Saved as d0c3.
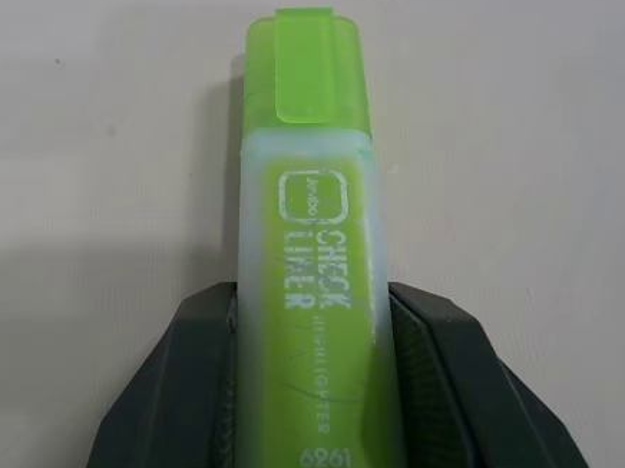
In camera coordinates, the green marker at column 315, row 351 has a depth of 8.0 cm.
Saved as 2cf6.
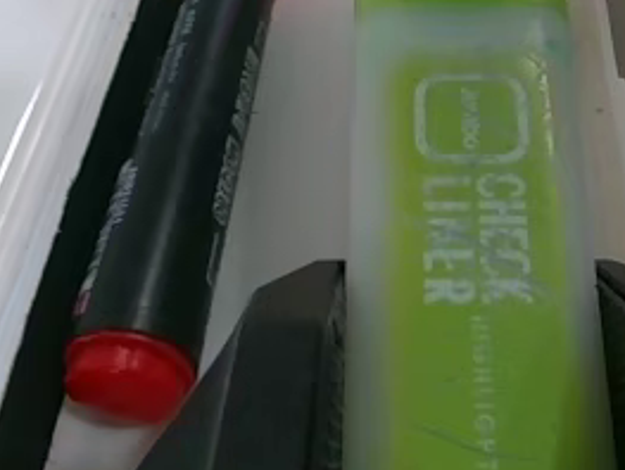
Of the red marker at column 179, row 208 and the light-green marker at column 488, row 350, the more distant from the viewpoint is the red marker.
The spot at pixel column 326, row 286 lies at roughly 8.8 cm from the camera.
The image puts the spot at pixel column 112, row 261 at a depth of 13.7 cm.
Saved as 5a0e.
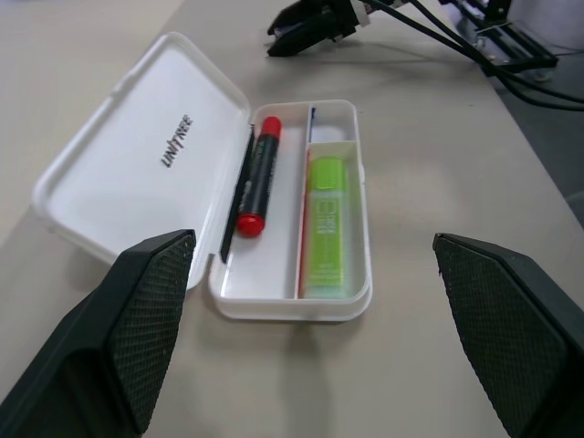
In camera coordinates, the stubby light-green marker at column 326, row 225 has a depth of 21.9 cm.
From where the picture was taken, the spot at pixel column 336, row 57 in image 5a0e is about 40.2 cm away.
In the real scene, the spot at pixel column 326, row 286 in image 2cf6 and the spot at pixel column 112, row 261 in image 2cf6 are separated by 5.7 cm, point to point.
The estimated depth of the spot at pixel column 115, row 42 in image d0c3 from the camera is 13.2 cm.
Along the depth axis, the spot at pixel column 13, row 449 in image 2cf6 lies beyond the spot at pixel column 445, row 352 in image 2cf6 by 4.7 cm.
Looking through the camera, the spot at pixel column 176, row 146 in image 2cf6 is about 15.2 cm away.
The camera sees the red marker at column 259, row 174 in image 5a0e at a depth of 24.7 cm.
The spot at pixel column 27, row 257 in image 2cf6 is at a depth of 14.3 cm.
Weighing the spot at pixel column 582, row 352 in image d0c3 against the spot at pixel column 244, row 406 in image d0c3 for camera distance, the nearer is the spot at pixel column 244, row 406 in image d0c3.
